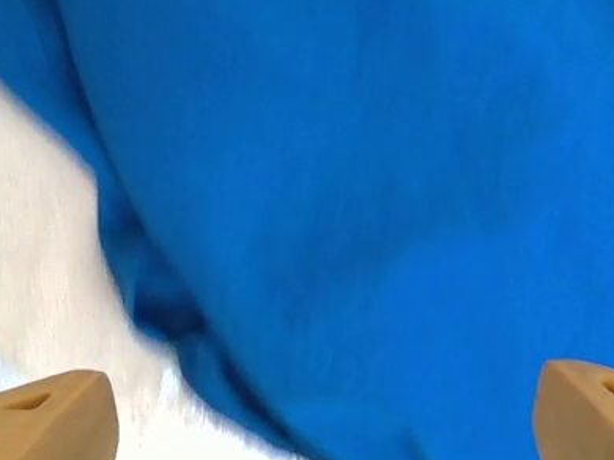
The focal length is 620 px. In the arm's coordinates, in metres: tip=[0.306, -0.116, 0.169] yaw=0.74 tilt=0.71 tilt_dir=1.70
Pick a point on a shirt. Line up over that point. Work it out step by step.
Shirt: pixel (416, 109)
Going straight down, the gripper lands at: (148, 302)
Offset right in the picture ≈ 0.111 m
Offset up in the picture ≈ 0.079 m
Picture right, in the arm's axes = (cos(yaw), sin(yaw)) = (cos(0.74), sin(0.74)) = (0.738, 0.674)
Picture up, in the arm's axes = (-sin(yaw), cos(yaw)) = (-0.674, 0.738)
Move = offset right × picture right + offset up × picture up = 0.111 × (0.738, 0.674) + 0.079 × (-0.674, 0.738) = (0.029, 0.133) m
New position = tip + move = (0.306, -0.116) + (0.029, 0.133) = (0.335, 0.017) m
Length of the move = √(0.029² + 0.133²) = 0.136 m
Lined up already (within 0.02 m)? 0.136 ≥ 0.02, so no
